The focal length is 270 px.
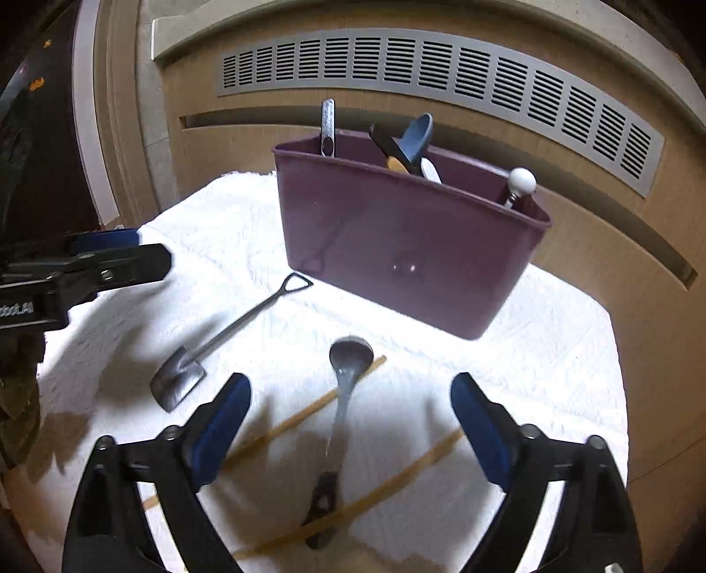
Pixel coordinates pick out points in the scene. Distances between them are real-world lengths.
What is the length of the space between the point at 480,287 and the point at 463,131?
0.180 m

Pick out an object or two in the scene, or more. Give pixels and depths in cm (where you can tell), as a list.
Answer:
- white-knobbed utensil (522, 180): 14.6 cm
- grey slatted vent (441, 70)
- small metal shovel-shaped spoon (212, 347): 16.9 cm
- white towel (551, 352): 18.0 cm
- blue spoon (417, 135): 16.3 cm
- metal handle (328, 126): 20.1 cm

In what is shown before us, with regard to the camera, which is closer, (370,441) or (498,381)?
(370,441)

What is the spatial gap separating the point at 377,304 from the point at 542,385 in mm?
146

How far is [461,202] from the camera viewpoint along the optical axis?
0.128 meters

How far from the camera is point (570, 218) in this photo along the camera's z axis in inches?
8.26

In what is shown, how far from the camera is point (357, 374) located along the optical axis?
0.163m

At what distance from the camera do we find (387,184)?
0.141 meters

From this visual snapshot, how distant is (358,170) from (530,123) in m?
0.196

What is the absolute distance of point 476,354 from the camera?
0.179 m

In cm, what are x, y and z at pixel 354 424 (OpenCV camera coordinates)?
(0.1, 7.1, 14.2)

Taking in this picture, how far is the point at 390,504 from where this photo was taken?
110 mm

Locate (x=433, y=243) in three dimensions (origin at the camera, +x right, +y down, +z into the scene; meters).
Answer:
(0.048, -0.033, 0.152)

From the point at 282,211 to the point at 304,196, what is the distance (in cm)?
2.9

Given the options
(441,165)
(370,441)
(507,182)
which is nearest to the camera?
(370,441)

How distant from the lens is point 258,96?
287mm

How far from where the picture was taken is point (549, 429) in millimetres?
134

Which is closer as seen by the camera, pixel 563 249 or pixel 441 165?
pixel 441 165
